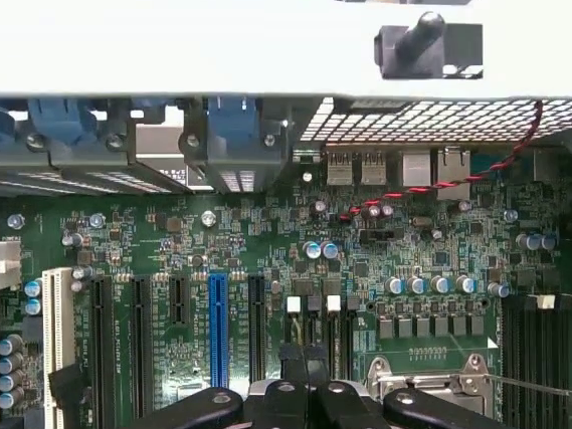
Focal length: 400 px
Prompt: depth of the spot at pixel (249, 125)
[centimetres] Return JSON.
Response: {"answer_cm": 9.6}

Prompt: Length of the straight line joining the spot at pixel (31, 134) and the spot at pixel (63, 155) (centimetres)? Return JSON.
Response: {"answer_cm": 0.9}

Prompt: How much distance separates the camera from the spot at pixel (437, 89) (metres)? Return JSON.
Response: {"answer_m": 0.070}

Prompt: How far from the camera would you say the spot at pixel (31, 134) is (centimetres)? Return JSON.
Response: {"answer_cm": 9.9}

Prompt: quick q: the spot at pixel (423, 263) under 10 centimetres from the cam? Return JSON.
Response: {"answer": false}

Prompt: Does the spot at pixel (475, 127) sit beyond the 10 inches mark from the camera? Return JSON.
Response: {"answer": false}

